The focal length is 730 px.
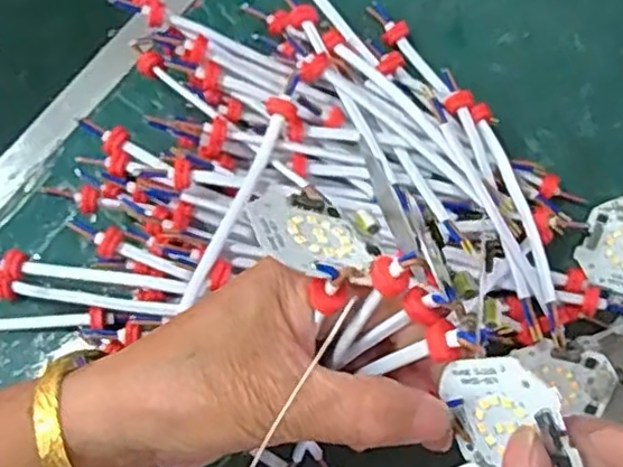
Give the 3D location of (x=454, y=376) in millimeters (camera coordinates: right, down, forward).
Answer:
(47, 47, 232)

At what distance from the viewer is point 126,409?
23.0 centimetres

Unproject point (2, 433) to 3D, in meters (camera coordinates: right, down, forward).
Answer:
(-0.102, 0.068, 0.243)

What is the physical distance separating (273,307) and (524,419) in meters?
0.087

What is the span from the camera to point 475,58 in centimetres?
40.0

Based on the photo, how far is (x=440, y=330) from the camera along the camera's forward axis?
23.0cm

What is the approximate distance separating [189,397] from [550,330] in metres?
0.171

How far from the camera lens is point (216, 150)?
0.340 m

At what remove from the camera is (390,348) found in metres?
0.247

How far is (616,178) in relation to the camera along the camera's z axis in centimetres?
36.7

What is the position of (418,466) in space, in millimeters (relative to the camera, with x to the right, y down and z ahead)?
(49, 105, 315)

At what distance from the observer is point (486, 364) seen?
0.220m

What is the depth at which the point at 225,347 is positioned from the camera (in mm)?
231

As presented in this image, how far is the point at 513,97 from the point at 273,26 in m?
0.129

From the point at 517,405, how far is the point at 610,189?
18.6 cm

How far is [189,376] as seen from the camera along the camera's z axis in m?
0.228
